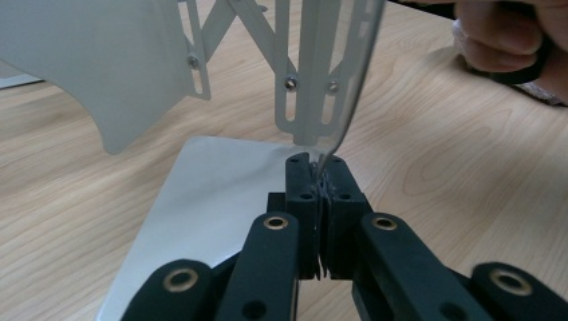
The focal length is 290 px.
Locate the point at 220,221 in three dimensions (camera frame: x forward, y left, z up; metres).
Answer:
(0.167, 0.037, -0.035)

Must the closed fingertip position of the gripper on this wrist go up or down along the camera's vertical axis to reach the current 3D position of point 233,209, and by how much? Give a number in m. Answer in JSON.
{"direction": "down", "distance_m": 0.021}

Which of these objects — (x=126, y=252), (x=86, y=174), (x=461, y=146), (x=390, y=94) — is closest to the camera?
(x=126, y=252)

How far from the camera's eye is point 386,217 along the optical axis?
0.247ft

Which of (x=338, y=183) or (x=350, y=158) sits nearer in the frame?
(x=338, y=183)

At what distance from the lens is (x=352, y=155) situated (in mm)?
214

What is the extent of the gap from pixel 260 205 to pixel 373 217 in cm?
10.9

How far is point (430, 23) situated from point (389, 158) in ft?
1.196

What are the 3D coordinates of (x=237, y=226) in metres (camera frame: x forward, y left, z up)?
(0.165, 0.026, -0.037)

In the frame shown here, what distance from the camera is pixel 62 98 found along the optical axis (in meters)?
0.248

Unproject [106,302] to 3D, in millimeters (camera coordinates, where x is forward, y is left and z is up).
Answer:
(131, 80, -64)

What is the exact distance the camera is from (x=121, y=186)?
18.0 centimetres

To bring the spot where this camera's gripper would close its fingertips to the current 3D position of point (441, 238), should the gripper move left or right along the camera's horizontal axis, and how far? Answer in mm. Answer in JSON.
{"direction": "right", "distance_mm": 80}

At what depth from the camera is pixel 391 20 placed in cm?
45.8

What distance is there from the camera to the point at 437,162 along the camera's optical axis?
214 millimetres

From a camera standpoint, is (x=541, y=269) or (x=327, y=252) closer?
(x=327, y=252)

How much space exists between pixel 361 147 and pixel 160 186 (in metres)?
0.144

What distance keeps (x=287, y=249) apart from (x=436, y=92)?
289mm

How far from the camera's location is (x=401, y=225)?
0.072 meters

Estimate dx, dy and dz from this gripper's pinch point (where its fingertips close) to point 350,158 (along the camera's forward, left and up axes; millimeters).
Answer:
(98, -38, 9)

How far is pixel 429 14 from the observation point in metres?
0.500

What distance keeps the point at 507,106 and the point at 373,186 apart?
0.637 ft

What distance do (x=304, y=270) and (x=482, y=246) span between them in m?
0.136

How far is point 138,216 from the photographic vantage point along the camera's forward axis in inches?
6.51

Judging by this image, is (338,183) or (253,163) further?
(253,163)

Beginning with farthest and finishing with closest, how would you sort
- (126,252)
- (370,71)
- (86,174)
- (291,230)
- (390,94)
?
(370,71) → (390,94) → (86,174) → (126,252) → (291,230)

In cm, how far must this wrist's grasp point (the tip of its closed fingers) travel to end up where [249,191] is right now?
7.8
